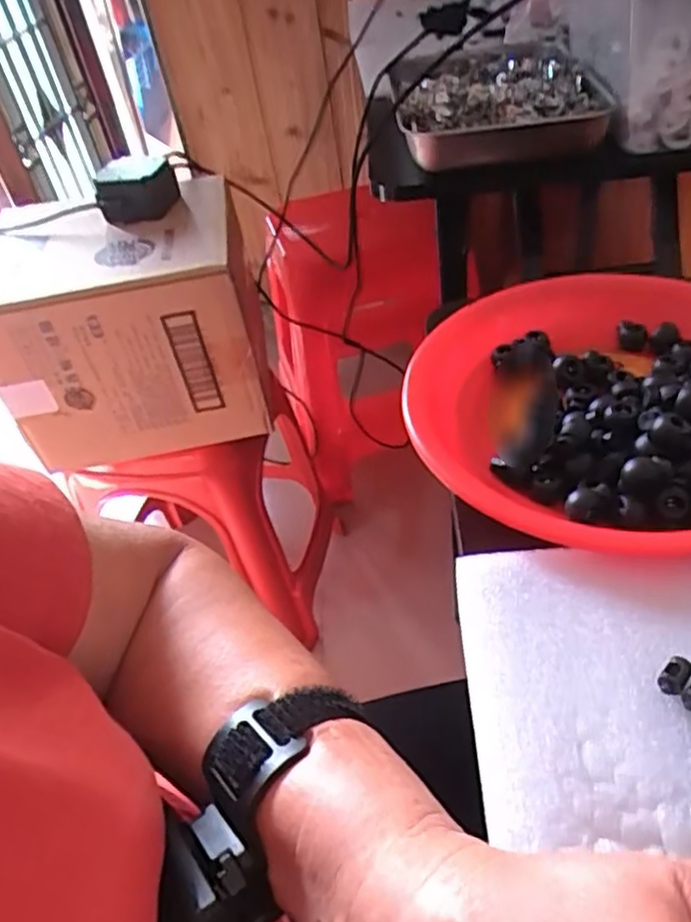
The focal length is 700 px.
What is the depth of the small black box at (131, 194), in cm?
80.7
